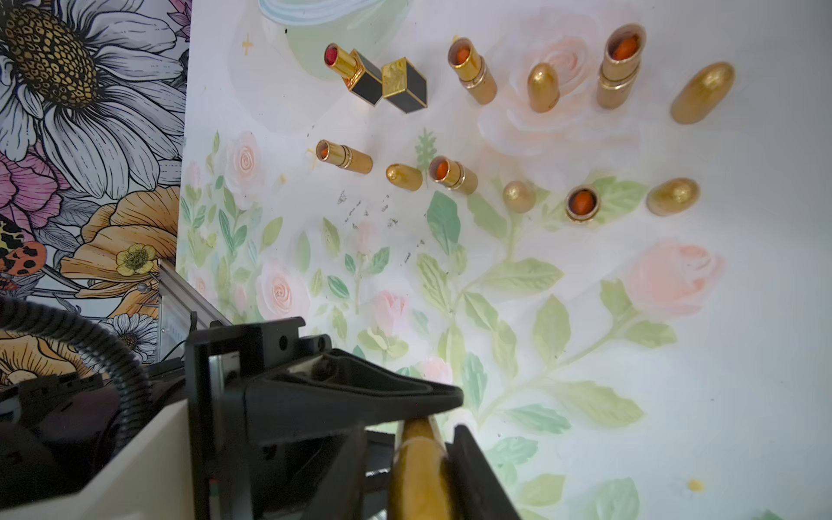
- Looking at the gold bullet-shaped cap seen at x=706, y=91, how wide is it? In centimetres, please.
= 1.8
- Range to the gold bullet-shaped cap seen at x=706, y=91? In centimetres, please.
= 14.9
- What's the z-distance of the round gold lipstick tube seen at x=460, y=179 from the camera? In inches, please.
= 8.4
